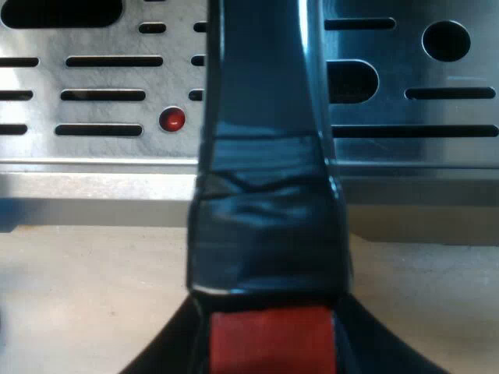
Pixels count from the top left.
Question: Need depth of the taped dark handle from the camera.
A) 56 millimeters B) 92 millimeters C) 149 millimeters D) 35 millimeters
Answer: B

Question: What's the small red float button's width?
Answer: 11 millimeters

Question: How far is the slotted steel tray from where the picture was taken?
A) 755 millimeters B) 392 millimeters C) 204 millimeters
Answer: C

